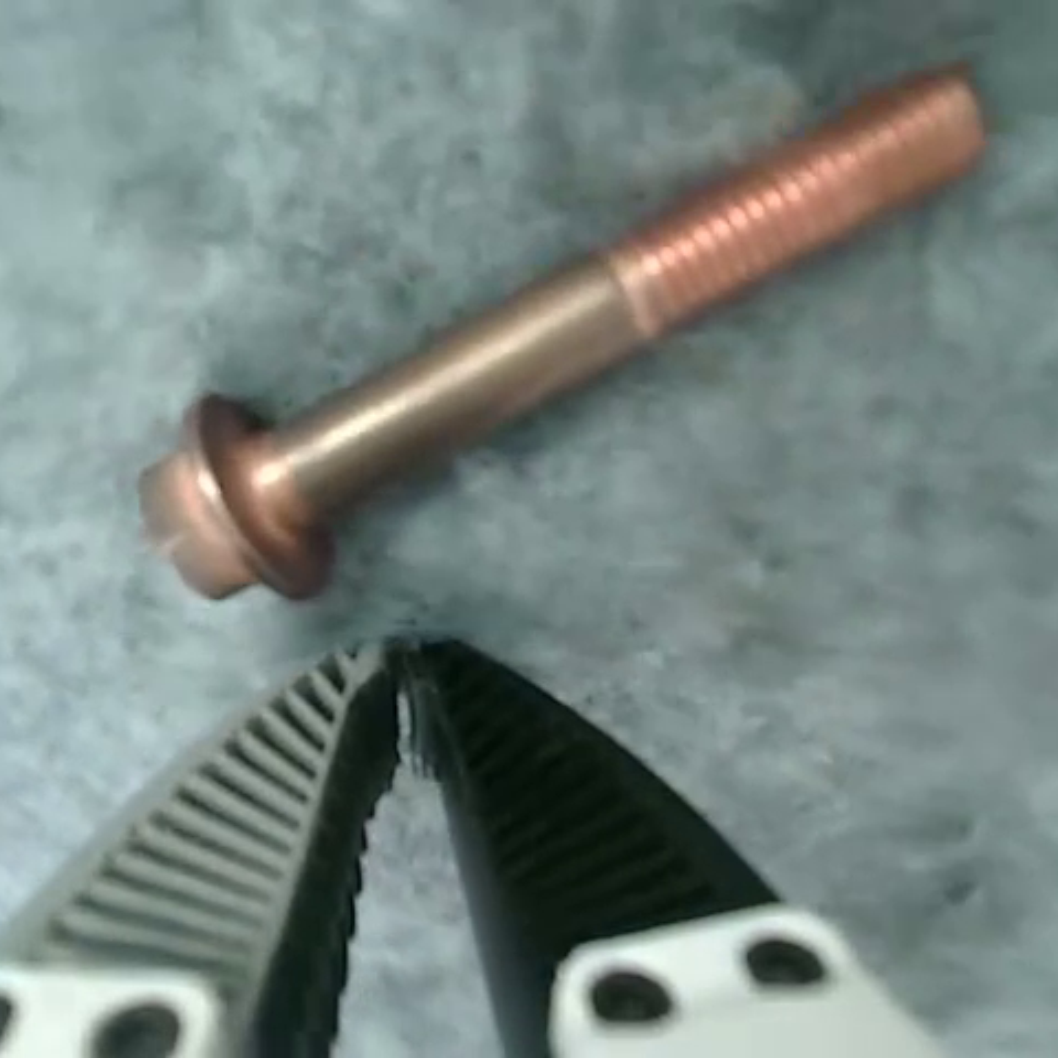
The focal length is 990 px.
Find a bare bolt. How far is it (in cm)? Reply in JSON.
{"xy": [547, 364], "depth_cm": 9.6}
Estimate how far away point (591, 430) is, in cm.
10.4
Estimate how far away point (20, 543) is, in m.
0.114
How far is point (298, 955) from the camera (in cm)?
8.1
